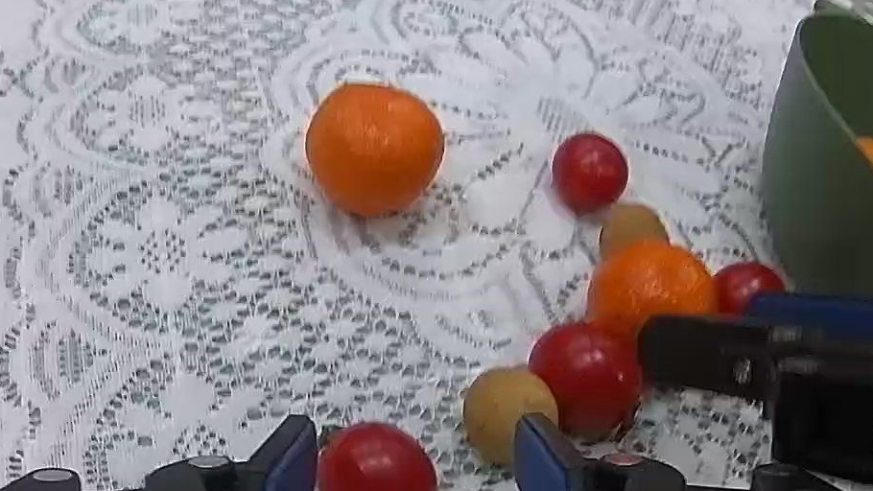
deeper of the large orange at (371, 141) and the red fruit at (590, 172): red fruit
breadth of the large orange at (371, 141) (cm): 4.4
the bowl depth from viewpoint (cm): 22.4
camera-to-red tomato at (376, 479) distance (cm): 16.7
